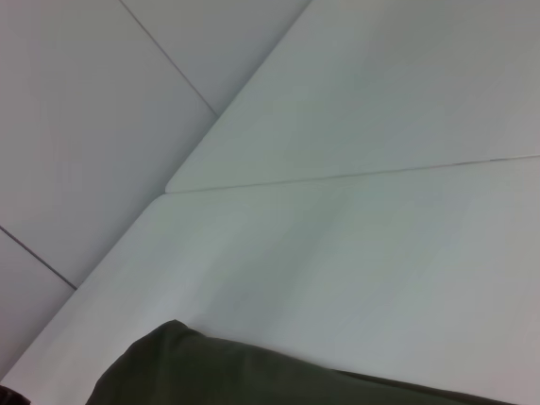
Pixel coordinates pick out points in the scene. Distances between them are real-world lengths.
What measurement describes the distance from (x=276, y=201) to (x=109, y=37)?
17.16 inches

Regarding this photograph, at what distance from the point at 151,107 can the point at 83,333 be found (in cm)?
39.8

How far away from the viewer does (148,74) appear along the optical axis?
954mm

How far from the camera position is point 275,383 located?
43.1 cm

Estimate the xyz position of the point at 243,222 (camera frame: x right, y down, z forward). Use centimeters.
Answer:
(-3.2, 2.4, 68.3)

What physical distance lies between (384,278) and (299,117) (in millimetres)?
391

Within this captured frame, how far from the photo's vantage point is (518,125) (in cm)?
49.4

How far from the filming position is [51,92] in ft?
2.815

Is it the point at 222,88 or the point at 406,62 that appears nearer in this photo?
the point at 406,62

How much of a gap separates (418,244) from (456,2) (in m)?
0.424

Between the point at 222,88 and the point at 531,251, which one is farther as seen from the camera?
the point at 222,88

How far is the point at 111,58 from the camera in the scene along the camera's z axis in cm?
91.1

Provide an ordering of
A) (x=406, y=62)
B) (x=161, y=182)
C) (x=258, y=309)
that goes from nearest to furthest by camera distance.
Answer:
(x=258, y=309) → (x=406, y=62) → (x=161, y=182)

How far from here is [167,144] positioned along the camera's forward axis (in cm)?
98.7

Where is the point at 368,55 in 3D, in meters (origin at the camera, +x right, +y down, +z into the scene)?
(0.138, -0.206, 0.804)

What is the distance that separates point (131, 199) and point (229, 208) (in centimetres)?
27.8

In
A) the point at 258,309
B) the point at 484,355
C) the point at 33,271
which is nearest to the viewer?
the point at 484,355

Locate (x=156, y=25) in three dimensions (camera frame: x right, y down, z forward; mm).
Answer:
(-188, -292, 955)

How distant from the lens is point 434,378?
366 millimetres

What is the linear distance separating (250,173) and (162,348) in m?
0.293

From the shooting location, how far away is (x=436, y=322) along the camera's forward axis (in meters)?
0.396

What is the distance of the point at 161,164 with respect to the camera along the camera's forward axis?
0.980 m
